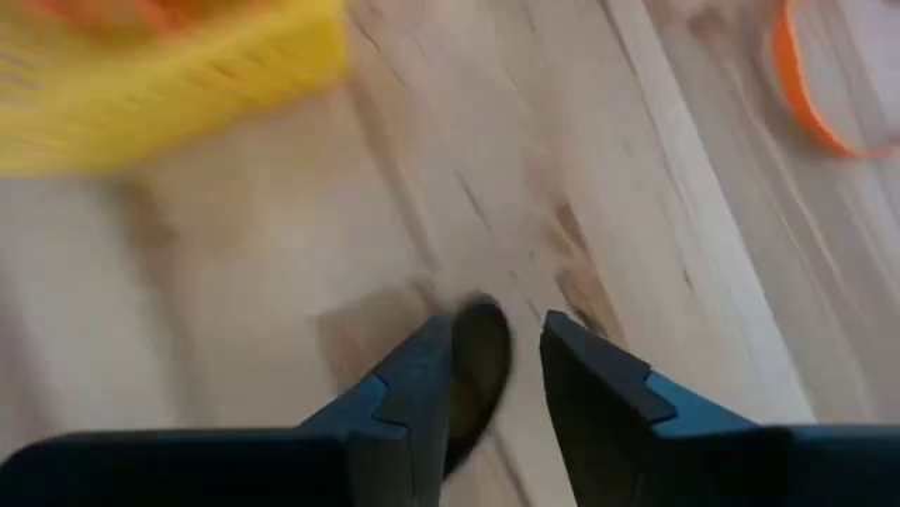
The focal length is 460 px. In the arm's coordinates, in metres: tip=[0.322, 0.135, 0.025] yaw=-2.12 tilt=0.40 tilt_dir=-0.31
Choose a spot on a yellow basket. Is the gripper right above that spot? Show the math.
Yellow basket: pixel (104, 100)
Going straight down, the gripper lands at: (503, 319)
Error right in the image ≈ -0.075 m
Error up in the image ≈ 0.047 m
Image right, in the arm's axes = (cos(yaw), sin(yaw)) = (cos(-2.12), sin(-2.12)) = (-0.522, -0.853)
Image up, in the arm's axes = (-sin(yaw), cos(yaw)) = (0.853, -0.522)
Move = error right × image right + error up × image up = -0.075 × (-0.522, -0.853) + 0.047 × (0.853, -0.522) = (0.079, 0.039) m
New position = tip + move = (0.322, 0.135) + (0.079, 0.039) = (0.401, 0.174) m
Length of the move = √(0.079² + 0.039²) = 0.088 m
Lined up (within 0.02 m)? 0.088 ≥ 0.02, so no
